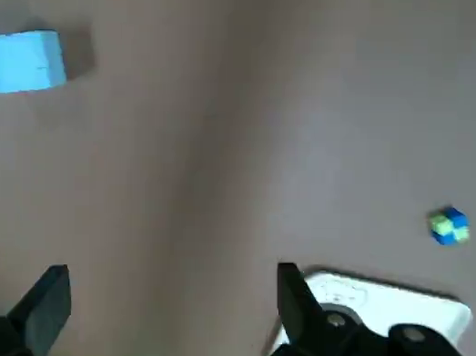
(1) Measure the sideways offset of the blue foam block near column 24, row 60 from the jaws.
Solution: Around 6.8in to the left.
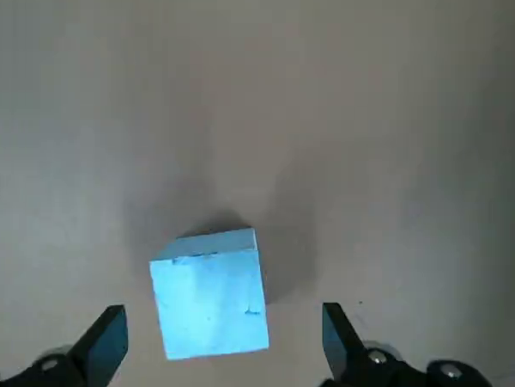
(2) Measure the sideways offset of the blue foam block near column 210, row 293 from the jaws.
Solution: Around 0.5in to the left.
